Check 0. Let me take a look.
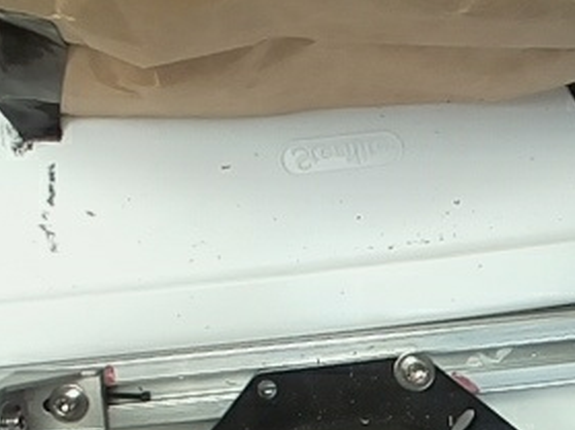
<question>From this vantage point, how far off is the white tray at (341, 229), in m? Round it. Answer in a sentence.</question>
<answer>It's 0.28m away.</answer>
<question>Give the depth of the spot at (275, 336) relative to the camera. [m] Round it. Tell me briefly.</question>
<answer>Close to 0.27m.</answer>
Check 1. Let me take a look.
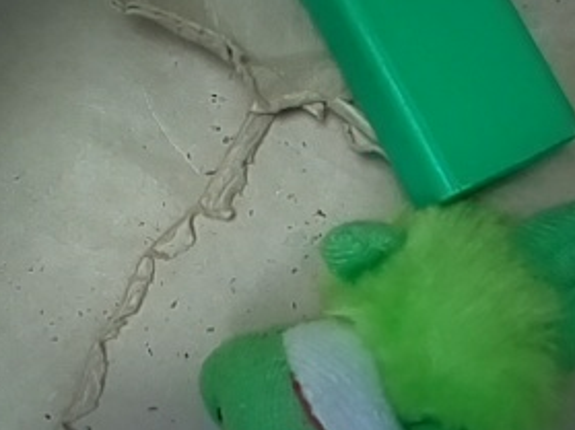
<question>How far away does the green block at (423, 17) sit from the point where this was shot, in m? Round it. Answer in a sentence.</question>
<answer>The depth is 0.11m.</answer>
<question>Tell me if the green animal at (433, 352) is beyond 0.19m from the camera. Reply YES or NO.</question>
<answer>NO</answer>
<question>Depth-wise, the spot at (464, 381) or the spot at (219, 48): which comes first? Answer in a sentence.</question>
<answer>The spot at (464, 381) is closer to the camera.</answer>
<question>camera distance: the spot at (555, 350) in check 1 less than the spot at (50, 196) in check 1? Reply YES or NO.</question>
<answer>YES</answer>
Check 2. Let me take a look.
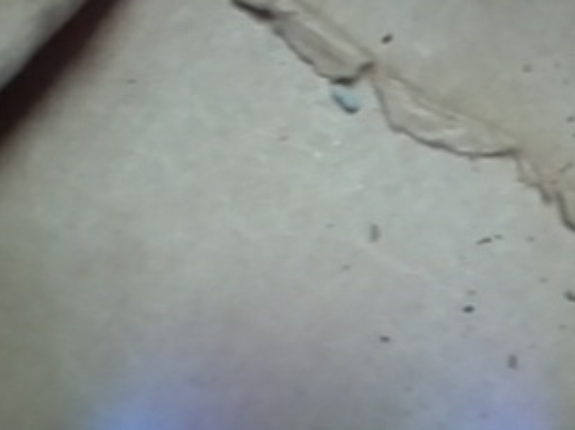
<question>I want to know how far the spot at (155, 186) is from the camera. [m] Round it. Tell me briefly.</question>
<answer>Depth: 0.07m.</answer>
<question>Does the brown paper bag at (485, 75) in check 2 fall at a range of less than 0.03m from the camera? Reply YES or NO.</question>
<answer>NO</answer>
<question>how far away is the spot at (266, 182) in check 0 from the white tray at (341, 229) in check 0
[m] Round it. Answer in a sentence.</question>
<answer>It's about 0.04m.</answer>
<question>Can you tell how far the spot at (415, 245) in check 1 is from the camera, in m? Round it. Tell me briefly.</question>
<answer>About 0.11m.</answer>
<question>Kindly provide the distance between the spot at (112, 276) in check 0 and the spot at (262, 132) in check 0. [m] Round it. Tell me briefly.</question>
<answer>Close to 0.08m.</answer>
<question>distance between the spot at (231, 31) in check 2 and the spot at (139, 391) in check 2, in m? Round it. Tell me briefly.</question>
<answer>Just about 0.04m.</answer>
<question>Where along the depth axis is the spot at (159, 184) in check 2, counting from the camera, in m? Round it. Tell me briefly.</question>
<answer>0.07m, roughly.</answer>
